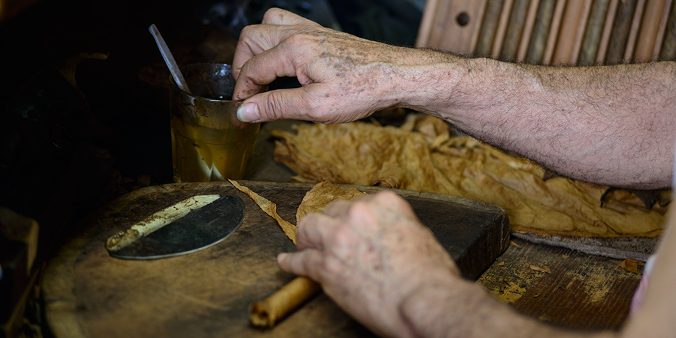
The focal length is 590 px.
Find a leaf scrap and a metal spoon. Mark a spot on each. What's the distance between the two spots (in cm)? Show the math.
Leaf scrap: pixel (268, 210), depth ≈ 45.9 cm
Metal spoon: pixel (169, 59), depth ≈ 48.2 cm
Gap in the image plane ≈ 14.9 cm
Depth gap = 48.2 − 45.9 = 2.3 cm
Straight-line distance = √(gap in the image plane² + depth gap²) = √(14.9² + 2.3²) = 15.1 cm
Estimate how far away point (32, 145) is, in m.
0.383
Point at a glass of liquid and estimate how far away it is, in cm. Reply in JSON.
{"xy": [208, 127], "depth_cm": 48.3}
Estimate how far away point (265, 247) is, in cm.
41.7
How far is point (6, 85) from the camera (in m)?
0.396
